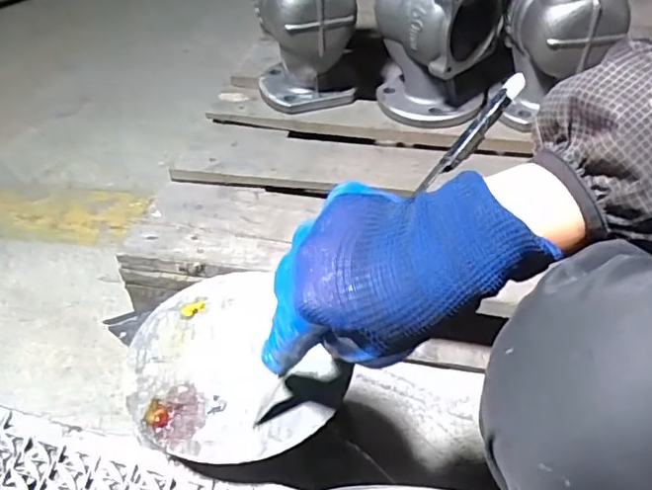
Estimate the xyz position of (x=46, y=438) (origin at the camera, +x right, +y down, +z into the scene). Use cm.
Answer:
(-20.5, 14.2, 41.1)

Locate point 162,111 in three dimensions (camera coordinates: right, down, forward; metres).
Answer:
(-0.338, -0.276, 1.153)

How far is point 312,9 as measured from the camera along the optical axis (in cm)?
72.1

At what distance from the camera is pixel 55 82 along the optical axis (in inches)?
43.57

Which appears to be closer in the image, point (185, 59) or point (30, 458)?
point (30, 458)

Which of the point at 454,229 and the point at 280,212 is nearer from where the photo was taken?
the point at 454,229

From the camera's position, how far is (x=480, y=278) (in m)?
0.261

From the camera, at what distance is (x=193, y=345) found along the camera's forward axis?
0.418m

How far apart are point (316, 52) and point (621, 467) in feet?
2.298

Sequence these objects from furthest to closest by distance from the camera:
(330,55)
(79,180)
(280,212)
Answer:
(79,180) > (330,55) > (280,212)

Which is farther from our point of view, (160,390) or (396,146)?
(396,146)

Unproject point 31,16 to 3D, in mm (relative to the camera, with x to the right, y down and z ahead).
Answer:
(-623, -483, 1180)

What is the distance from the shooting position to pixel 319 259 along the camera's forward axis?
283mm

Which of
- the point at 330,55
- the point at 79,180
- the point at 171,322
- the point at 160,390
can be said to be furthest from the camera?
the point at 79,180

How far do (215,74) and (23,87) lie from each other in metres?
0.374

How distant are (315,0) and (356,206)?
0.511m

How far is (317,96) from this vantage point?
0.848 meters

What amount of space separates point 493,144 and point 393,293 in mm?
588

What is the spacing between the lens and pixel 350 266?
0.275 metres

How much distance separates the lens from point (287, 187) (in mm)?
739

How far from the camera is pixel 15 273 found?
807 mm

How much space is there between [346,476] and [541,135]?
0.335 metres

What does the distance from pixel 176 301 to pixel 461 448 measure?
1.150ft
